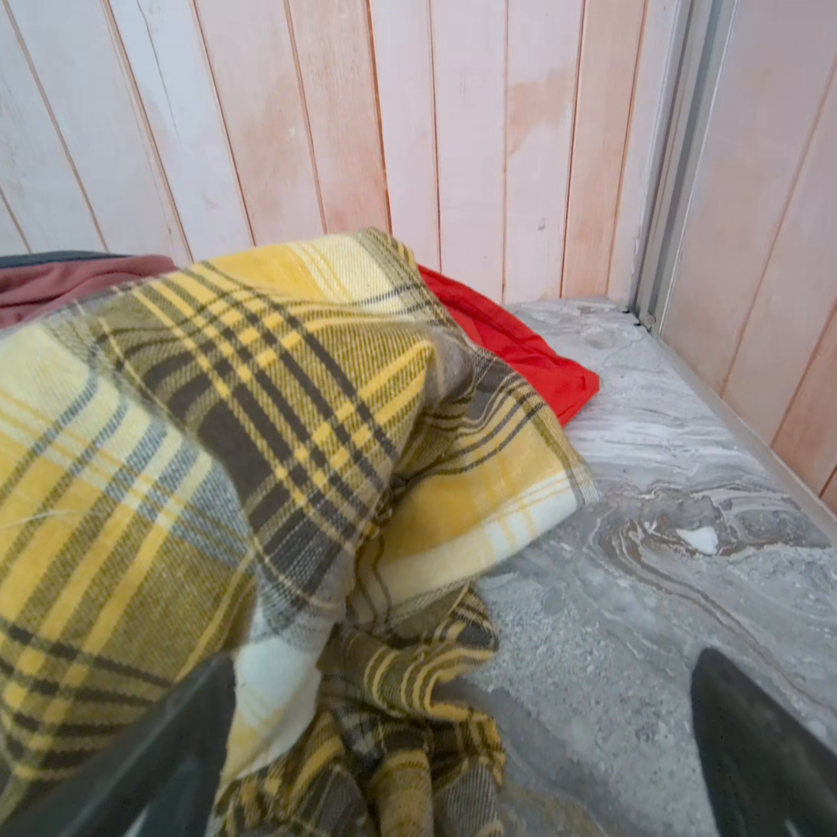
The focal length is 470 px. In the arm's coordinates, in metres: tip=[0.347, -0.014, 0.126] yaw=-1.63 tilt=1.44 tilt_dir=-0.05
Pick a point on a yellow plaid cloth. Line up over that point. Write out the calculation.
Yellow plaid cloth: at (239, 460)
Going straight down, the gripper lands at: (473, 828)
Gap right in the picture: about -0.055 m
Gap up in the picture: about 0.042 m
Picture right, in the arm's axes = (cos(yaw), sin(yaw)) = (cos(-1.63), sin(-1.63)) = (-0.059, -0.998)
Picture up, in the arm's axes = (-sin(yaw), cos(yaw)) = (0.998, -0.059)
Move = gap right * picture right + gap up * picture up = -0.055 * (-0.059, -0.998) + 0.042 * (0.998, -0.059) = (0.045, 0.052) m
Goal = tip + move = (0.347, -0.014) + (0.045, 0.052) = (0.392, 0.038) m
Length of the move = sqrt(0.045^2 + 0.052^2) = 0.069 m
Lined up before moving (within 0.02 m)? 0.069 >= 0.02, so no
